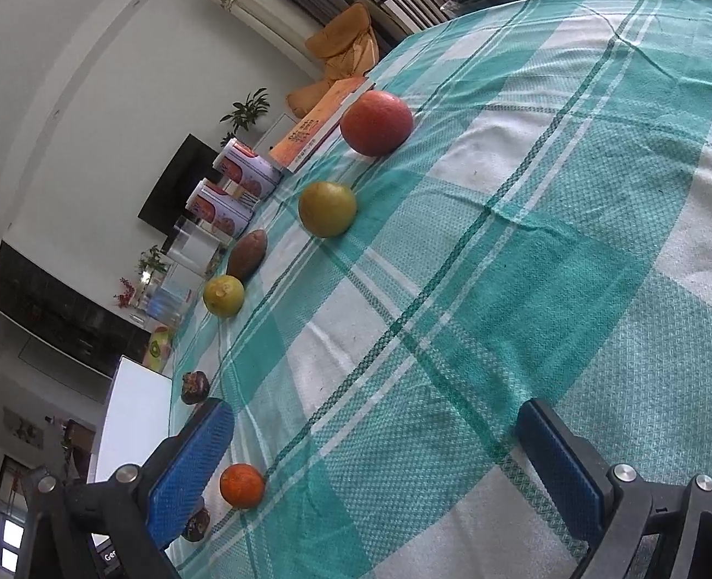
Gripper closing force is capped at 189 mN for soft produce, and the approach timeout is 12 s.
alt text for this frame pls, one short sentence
Tilted gripper view of fruit and containers on a checked tablecloth.
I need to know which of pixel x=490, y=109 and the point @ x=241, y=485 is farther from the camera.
pixel x=490, y=109
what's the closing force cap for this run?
189 mN
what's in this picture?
A gripper with blue-padded fingers is over a green and white checked cloth, with several round fruits, a brown oval item, containers and a plant beyond.
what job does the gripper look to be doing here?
It looks set up to pick up fruit from the table, though nothing is clearly held yet.
